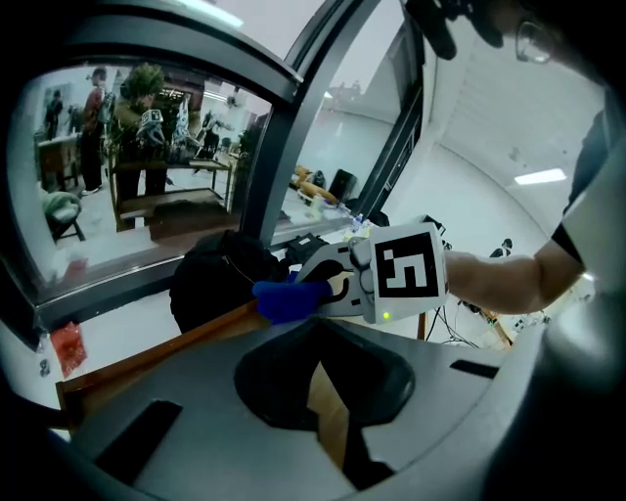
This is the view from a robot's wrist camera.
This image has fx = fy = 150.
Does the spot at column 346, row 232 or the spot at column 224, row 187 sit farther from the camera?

the spot at column 346, row 232

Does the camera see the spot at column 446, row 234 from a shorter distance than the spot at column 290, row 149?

no

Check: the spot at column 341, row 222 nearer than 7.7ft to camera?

yes

